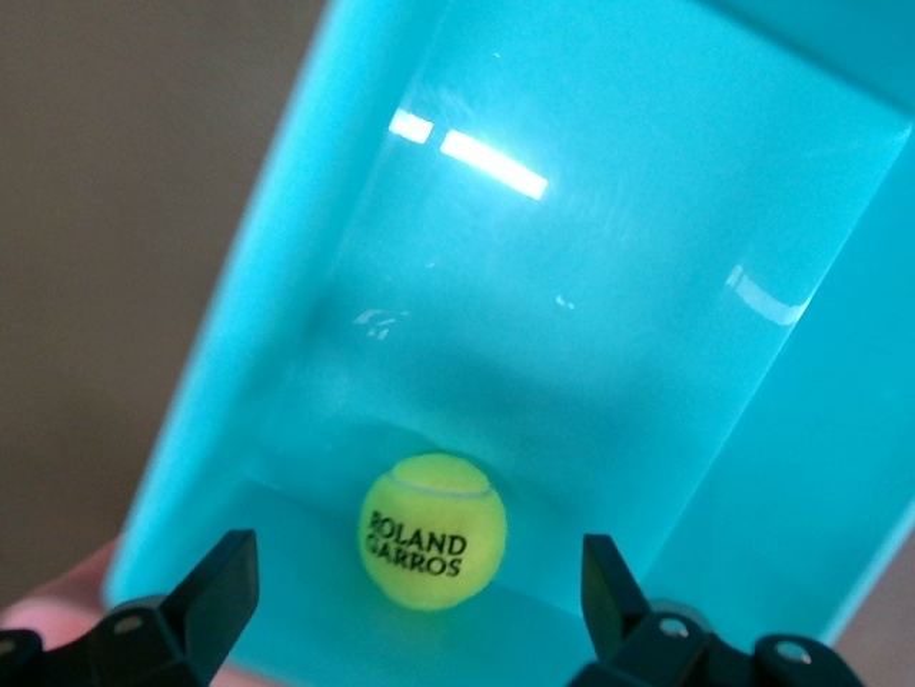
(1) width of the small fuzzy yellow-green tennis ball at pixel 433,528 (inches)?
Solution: ~2.6in.
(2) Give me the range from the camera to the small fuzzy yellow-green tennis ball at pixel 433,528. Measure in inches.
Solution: ~9.1in.
